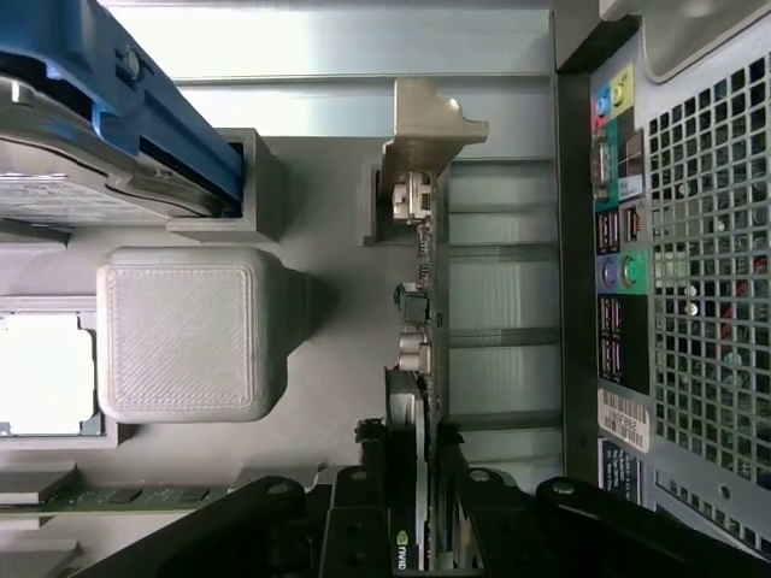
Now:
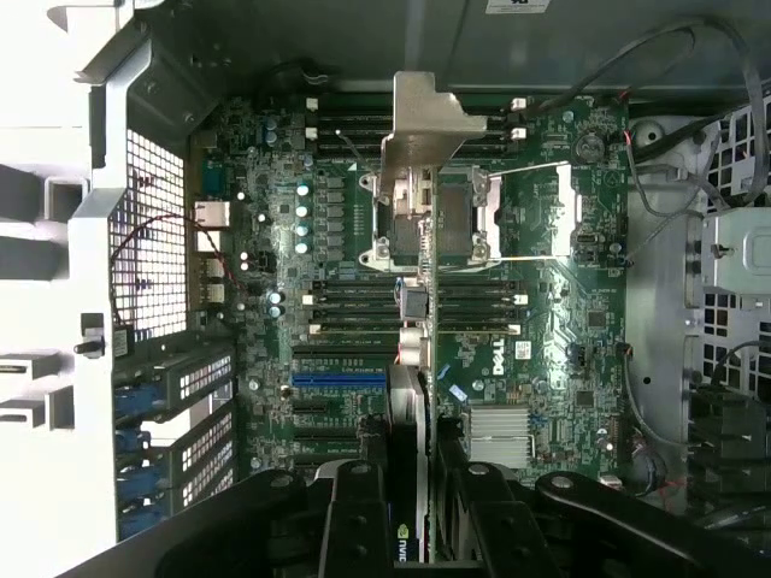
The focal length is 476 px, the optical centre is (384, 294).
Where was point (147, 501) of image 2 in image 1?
out of view
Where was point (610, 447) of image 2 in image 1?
out of view
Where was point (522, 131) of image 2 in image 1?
out of view
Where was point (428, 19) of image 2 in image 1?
out of view
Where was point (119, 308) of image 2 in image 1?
out of view
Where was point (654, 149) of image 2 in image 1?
out of view
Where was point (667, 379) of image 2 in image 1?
out of view
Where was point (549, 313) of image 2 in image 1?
out of view
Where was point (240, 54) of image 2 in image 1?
out of view
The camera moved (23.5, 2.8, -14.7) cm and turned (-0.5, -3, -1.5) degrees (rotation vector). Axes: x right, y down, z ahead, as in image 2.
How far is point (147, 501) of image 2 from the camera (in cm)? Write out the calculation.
In image 1: out of view, so can't triangulate
Depth by eye ≈ 24.1 cm
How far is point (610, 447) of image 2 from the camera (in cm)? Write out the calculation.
In image 1: out of view, so can't triangulate
Depth by eye ≈ 33.7 cm
